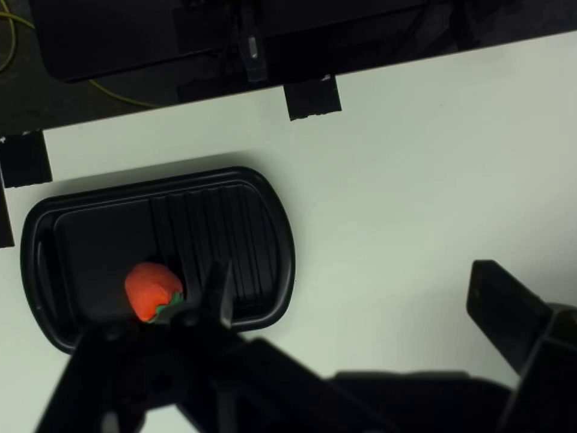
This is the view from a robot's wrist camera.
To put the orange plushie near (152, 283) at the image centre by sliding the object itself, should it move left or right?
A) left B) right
B
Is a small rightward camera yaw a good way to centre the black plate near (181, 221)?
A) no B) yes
A
